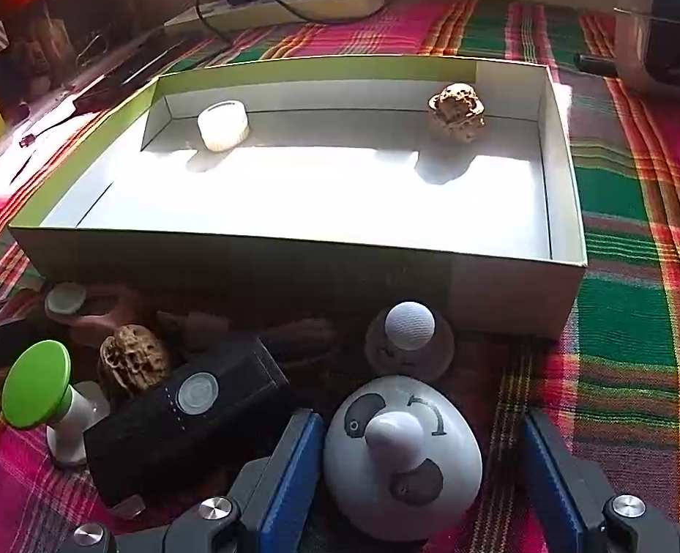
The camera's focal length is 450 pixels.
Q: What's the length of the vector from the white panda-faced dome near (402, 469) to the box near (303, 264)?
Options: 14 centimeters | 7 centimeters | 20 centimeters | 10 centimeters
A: 7 centimeters
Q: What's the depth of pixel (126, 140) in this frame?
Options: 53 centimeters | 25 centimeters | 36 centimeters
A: 25 centimeters
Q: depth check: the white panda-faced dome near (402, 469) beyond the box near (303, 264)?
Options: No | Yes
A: No
